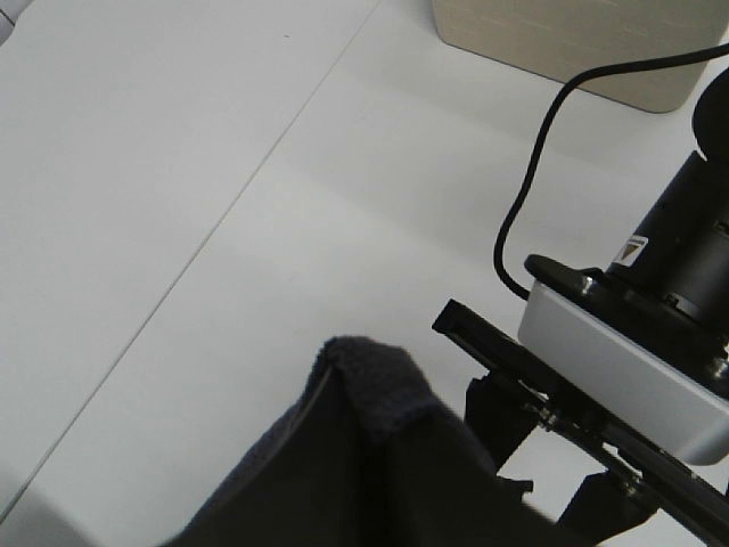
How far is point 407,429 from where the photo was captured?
0.087 meters

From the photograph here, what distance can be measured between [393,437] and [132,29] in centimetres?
97.1

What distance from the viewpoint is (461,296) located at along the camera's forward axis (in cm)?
58.5

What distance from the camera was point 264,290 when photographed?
63.9 cm

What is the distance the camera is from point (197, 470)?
564mm

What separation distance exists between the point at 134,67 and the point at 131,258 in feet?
1.088

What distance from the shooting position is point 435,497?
0.069m

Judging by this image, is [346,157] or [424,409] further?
[346,157]

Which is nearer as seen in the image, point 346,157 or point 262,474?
point 262,474

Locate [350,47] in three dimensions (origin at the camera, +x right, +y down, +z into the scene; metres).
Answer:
(-0.017, -0.279, 0.782)

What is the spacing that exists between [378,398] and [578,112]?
63.9 centimetres

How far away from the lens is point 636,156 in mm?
615

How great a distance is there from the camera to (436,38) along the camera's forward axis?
75.5cm

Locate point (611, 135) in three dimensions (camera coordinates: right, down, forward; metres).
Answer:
(0.278, -0.127, 0.634)

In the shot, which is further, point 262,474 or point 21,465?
point 21,465

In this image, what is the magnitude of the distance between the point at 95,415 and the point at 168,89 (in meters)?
0.461

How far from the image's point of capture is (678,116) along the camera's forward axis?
0.626 metres

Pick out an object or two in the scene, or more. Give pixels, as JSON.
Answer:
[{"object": "silver housing", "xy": [615, 354]}, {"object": "black cable", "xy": [524, 190]}]
